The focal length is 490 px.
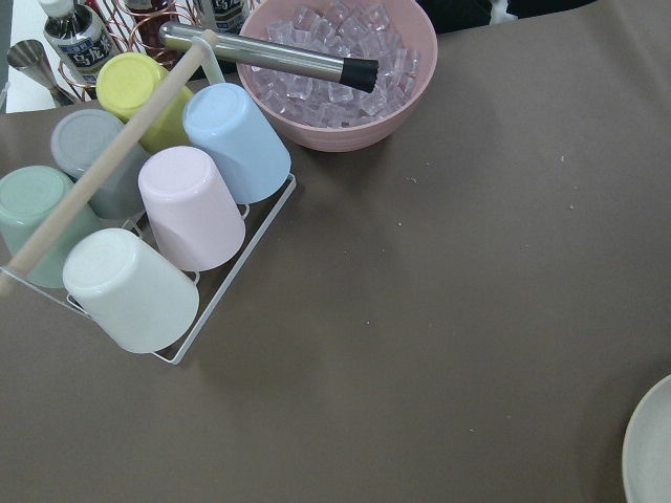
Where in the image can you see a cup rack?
(135, 225)

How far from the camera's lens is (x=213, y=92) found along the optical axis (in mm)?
385

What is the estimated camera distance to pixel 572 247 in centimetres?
49.7

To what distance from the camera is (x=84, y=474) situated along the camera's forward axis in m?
0.436

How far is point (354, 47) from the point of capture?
53.4cm

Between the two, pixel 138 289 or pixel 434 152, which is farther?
pixel 434 152

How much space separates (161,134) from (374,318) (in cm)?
25.4

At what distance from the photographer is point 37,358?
476mm

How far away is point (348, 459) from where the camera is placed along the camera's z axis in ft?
1.422

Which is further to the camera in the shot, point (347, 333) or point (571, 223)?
point (571, 223)

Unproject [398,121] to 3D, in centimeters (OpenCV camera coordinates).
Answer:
(6.2, -13.1, 48.0)

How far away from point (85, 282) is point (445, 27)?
1.722ft

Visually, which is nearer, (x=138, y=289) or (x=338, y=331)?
(x=138, y=289)

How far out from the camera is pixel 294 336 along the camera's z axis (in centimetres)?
47.5

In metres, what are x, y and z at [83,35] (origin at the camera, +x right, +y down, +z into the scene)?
(-0.291, -0.253, 0.560)

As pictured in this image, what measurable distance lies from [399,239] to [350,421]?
187 millimetres

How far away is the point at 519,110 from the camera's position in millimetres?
558

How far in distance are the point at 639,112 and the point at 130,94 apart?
53.4 centimetres
